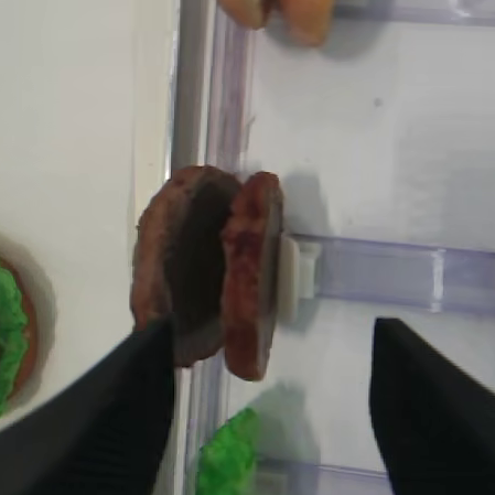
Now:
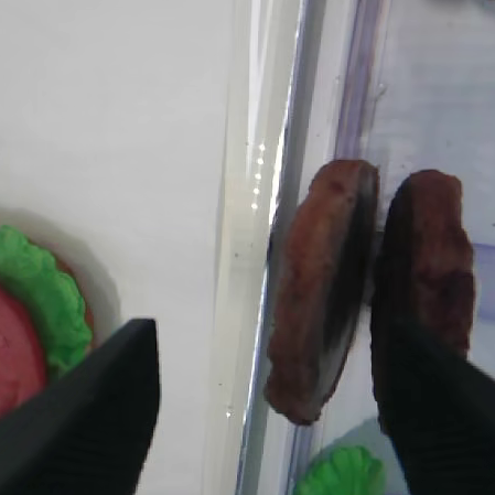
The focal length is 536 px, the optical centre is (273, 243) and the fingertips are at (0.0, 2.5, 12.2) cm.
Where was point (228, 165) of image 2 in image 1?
[136, 182]
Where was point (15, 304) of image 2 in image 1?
out of view
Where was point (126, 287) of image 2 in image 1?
[59, 283]
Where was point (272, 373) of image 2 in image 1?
[135, 321]
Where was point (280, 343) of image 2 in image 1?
[134, 294]
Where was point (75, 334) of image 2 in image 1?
[13, 318]
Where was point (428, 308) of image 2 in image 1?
[229, 259]
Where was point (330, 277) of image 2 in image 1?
[167, 245]
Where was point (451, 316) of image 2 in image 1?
[242, 263]
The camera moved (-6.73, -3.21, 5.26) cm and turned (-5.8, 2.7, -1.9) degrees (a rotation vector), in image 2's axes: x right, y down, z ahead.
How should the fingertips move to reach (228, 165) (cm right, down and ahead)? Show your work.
Same point in image 1: (136, 182)
Lens distortion: small
Corrected for the turn = (136, 182) rotated by (5.8, -2.7, 1.9) degrees = (109, 120)
Disparity in x = 109 − 228 = -119 px
Pixels from centre = 109 − 273 = -164 px
Depth = (focal length × move right − pixels from centre × move ahead) ÷ disparity = (536 × (-6.73) − (-164) × 5.26) ÷ (-119) = (-3607.28 − (-862.64)) ÷ (-119) = -2744.64 ÷ (-119) = 23.1 cm
Right of the camera = (x − centre x) × depth ÷ focal length = (228 − 273) × 23.1 ÷ 536 = -1.9 cm
Down from the camera = (y − centre y) × depth ÷ focal length = (165 − 243) × 23.1 ÷ 536 = -3.4 cm
From the fingertips = (right, down, depth) − fingertips = (-1.9, -3.4, 23.1) − (0.0, 2.5, 12.2) = (-1.9, -5.9, 10.9) cm
Between the fingers? no
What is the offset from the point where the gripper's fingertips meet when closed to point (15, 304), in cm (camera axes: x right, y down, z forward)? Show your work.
Same point in image 1: out of view, so can't triangulate
Estimated depth ≈ 22.2 cm
Right of the camera ≈ -10.5 cm
Down from the camera ≈ 2.5 cm
From the fingertips = (right, down, depth) − fingertips = (-10.5, 2.5, 22.2) − (0.0, 2.5, 12.2) = (-10.5, 0.0, 10.0) cm
Between the fingers? no
